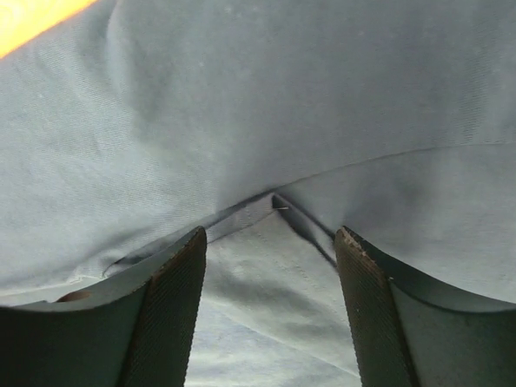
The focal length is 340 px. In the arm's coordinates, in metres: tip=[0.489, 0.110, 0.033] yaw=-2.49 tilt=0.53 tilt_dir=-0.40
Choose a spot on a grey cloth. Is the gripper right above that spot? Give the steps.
Grey cloth: pixel (388, 106)
Spot straight below the gripper: (278, 223)
Gap right in the image ≈ 0.043 m
Gap up in the image ≈ 0.056 m
Image right, in the arm's axes = (cos(yaw), sin(yaw)) = (cos(-2.49), sin(-2.49)) = (-0.795, -0.606)
Image up, in the arm's axes = (-sin(yaw), cos(yaw)) = (0.606, -0.795)
Move = gap right * image right + gap up * image up = 0.043 * (-0.795, -0.606) + 0.056 * (0.606, -0.795) = (0.000, -0.071) m
Target = tip + move = (0.489, 0.110) + (0.000, -0.071) = (0.489, 0.039) m
Length of the move = sqrt(0.000^2 + (-0.071)^2) = 0.071 m
Lined up (within 0.02 m)? 0.071 >= 0.02, so no
